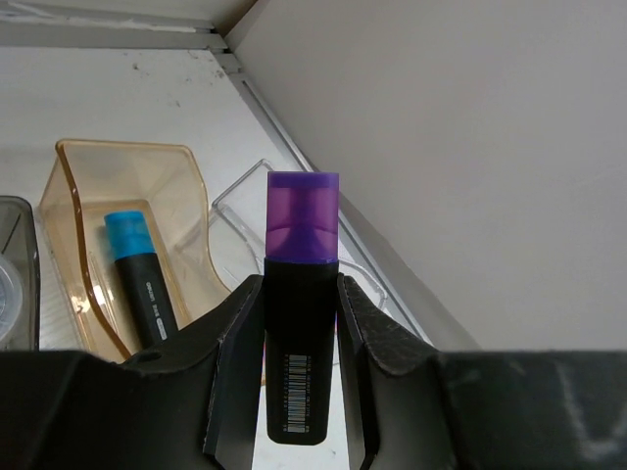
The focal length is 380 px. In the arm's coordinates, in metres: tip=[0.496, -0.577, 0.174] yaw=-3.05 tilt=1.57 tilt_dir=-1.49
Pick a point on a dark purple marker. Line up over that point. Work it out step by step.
Dark purple marker: at (303, 235)
Going straight down, the gripper lands at: (301, 282)
Error right in the picture: about -0.014 m
Error up in the picture: about 0.005 m
Picture right, in the arm's axes = (cos(yaw), sin(yaw)) = (cos(-3.05), sin(-3.05)) = (-0.996, -0.091)
Picture up, in the arm's axes = (-sin(yaw), cos(yaw)) = (0.091, -0.996)
Move = error right * picture right + error up * picture up = -0.014 * (-0.996, -0.091) + 0.005 * (0.091, -0.996) = (0.014, -0.004) m
New position = tip + move = (0.496, -0.577) + (0.014, -0.004) = (0.510, -0.581) m
Distance to move = sqrt(0.014^2 + (-0.004)^2) = 0.015 m
Lined up to begin with (within 0.02 m)? 0.015 < 0.02, so yes
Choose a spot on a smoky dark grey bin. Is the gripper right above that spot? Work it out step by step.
Smoky dark grey bin: at (18, 255)
Going straight down, the gripper lands at: (301, 282)
Error right in the picture: about -0.088 m
Error up in the picture: about 0.018 m
Picture right, in the arm's axes = (cos(yaw), sin(yaw)) = (cos(-3.05), sin(-3.05)) = (-0.996, -0.091)
Picture up, in the arm's axes = (-sin(yaw), cos(yaw)) = (0.091, -0.996)
Move = error right * picture right + error up * picture up = -0.088 * (-0.996, -0.091) + 0.018 * (0.091, -0.996) = (0.089, -0.010) m
New position = tip + move = (0.496, -0.577) + (0.089, -0.010) = (0.585, -0.587) m
Distance to move = sqrt(0.089^2 + (-0.010)^2) = 0.090 m
Lined up (within 0.02 m)? 0.090 >= 0.02, so no
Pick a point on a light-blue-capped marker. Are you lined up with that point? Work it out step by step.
Light-blue-capped marker: at (137, 274)
Going straight down, the gripper lands at: (301, 282)
Error right in the picture: about -0.029 m
Error up in the picture: about 0.053 m
Picture right, in the arm's axes = (cos(yaw), sin(yaw)) = (cos(-3.05), sin(-3.05)) = (-0.996, -0.091)
Picture up, in the arm's axes = (-sin(yaw), cos(yaw)) = (0.091, -0.996)
Move = error right * picture right + error up * picture up = -0.029 * (-0.996, -0.091) + 0.053 * (0.091, -0.996) = (0.034, -0.050) m
New position = tip + move = (0.496, -0.577) + (0.034, -0.050) = (0.530, -0.627) m
Distance to move = sqrt(0.034^2 + (-0.050)^2) = 0.060 m
Lined up (within 0.02 m)? 0.060 >= 0.02, so no
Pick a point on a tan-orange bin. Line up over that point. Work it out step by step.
Tan-orange bin: at (69, 211)
Going straight down, the gripper lands at: (301, 282)
Error right in the picture: about -0.079 m
Error up in the picture: about 0.052 m
Picture right, in the arm's axes = (cos(yaw), sin(yaw)) = (cos(-3.05), sin(-3.05)) = (-0.996, -0.091)
Picture up, in the arm's axes = (-sin(yaw), cos(yaw)) = (0.091, -0.996)
Move = error right * picture right + error up * picture up = -0.079 * (-0.996, -0.091) + 0.052 * (0.091, -0.996) = (0.083, -0.045) m
New position = tip + move = (0.496, -0.577) + (0.083, -0.045) = (0.579, -0.622) m
Distance to move = sqrt(0.083^2 + (-0.045)^2) = 0.094 m
Lined up to begin with (within 0.02 m)? 0.094 >= 0.02, so no
